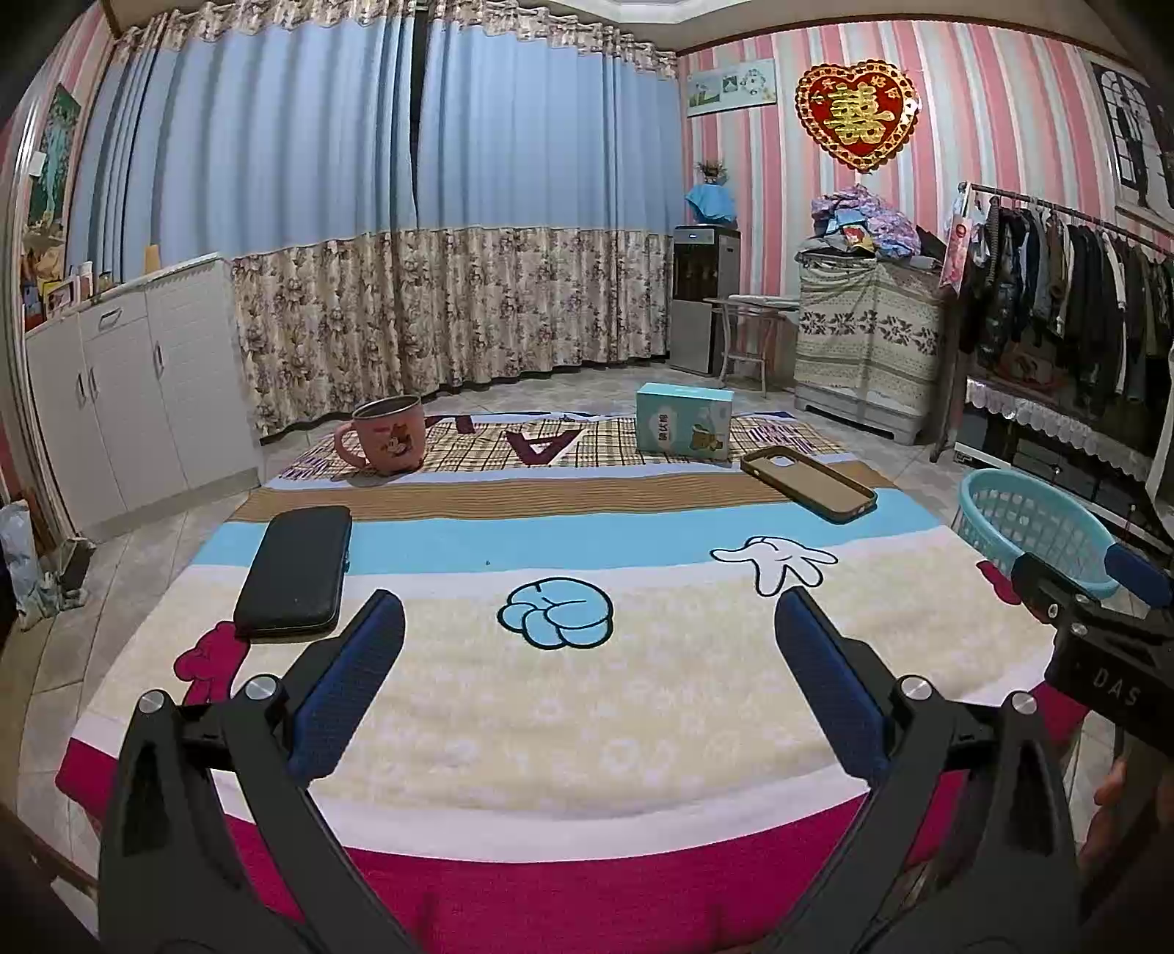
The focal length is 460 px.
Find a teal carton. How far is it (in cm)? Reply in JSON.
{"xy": [682, 420], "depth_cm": 50.0}
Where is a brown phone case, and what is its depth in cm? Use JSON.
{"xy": [807, 481], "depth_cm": 43.6}
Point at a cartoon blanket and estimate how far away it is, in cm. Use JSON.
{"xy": [624, 720], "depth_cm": 20.1}
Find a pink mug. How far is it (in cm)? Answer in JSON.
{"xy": [386, 434], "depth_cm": 44.0}
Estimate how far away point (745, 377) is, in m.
2.81
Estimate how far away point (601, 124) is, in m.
2.40
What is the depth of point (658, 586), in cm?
30.1
